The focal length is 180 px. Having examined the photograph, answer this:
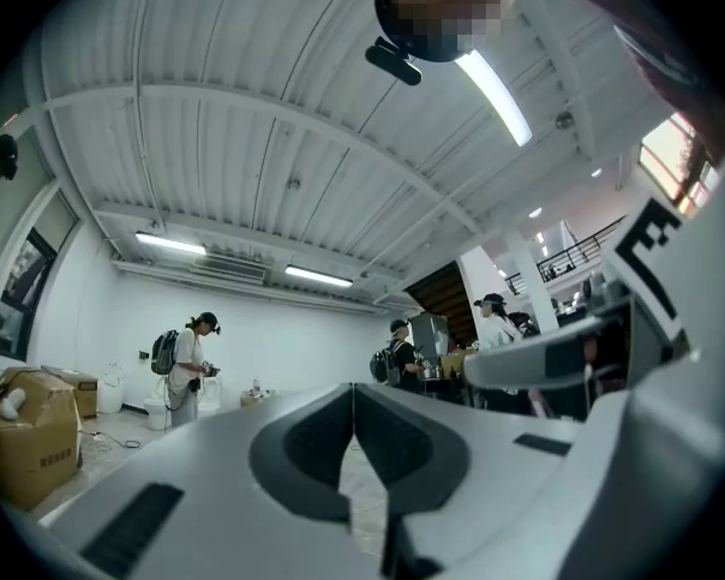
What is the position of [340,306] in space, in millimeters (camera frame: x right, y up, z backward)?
(-510, -387, -4092)

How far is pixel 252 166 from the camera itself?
4.640ft

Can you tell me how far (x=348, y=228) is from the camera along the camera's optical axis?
2388mm

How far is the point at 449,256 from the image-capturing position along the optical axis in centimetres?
269.5

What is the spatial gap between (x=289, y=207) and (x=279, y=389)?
301.1 cm

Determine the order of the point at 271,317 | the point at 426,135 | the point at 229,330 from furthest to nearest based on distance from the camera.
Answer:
the point at 271,317 > the point at 229,330 > the point at 426,135

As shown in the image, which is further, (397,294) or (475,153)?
(397,294)

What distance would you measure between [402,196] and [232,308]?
132.87 inches

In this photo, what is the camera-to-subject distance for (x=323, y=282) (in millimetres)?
3648

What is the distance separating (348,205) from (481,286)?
8.235 ft

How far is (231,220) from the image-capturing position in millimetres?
1962

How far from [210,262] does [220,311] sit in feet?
3.16

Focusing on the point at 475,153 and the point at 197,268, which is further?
the point at 197,268

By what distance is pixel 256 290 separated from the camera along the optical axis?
2.96 meters

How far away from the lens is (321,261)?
2677mm

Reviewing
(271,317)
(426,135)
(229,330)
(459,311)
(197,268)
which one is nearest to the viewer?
(426,135)

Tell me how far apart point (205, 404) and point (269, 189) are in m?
3.10

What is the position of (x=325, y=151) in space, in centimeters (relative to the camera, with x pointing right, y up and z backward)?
(-32.7, 128.7, -142.4)

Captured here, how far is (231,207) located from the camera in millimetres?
1780

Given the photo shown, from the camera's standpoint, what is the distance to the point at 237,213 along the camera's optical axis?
188.2 centimetres

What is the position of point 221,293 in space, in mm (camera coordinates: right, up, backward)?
(-2672, -54, -2876)

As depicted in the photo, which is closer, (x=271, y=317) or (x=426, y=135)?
(x=426, y=135)

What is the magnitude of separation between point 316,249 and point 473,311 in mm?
2490
